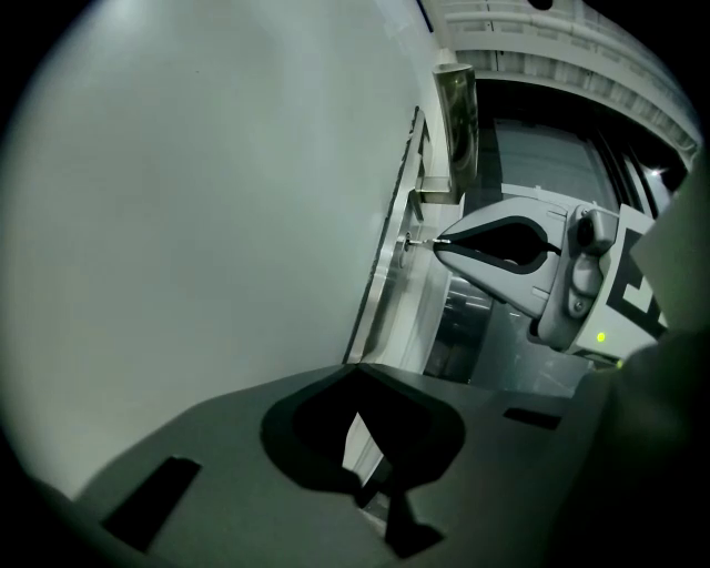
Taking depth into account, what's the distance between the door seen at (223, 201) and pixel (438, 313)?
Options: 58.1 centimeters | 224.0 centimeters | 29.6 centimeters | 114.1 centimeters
29.6 centimeters
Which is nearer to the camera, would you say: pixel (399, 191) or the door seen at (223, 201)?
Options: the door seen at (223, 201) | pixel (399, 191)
the door seen at (223, 201)
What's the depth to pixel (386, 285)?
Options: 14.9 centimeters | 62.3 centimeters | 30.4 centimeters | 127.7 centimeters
14.9 centimeters
